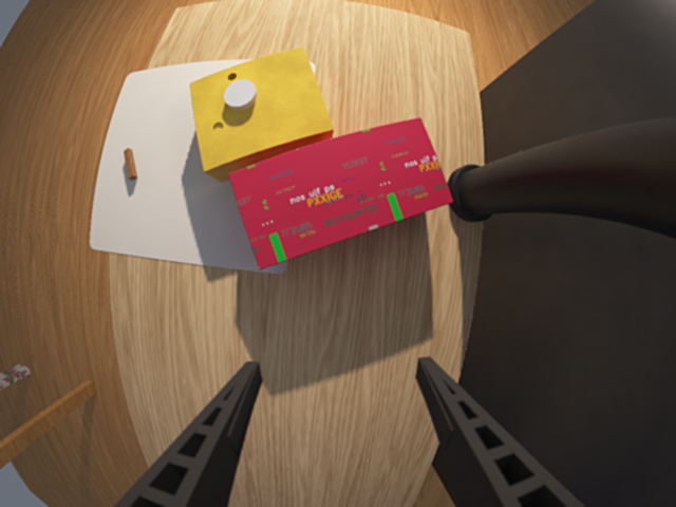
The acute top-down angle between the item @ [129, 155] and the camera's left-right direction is 68 degrees.
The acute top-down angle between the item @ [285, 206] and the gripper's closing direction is 18 degrees.
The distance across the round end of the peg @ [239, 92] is 40 mm.
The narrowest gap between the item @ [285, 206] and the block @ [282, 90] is 16 mm.
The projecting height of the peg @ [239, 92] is 11 mm.
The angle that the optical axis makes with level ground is 84 degrees.
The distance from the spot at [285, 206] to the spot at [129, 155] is 297 mm.
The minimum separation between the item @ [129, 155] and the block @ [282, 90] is 138 mm.
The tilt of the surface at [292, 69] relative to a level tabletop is 0 degrees.
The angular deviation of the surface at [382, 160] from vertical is 90 degrees.
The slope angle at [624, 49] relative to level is 90 degrees.
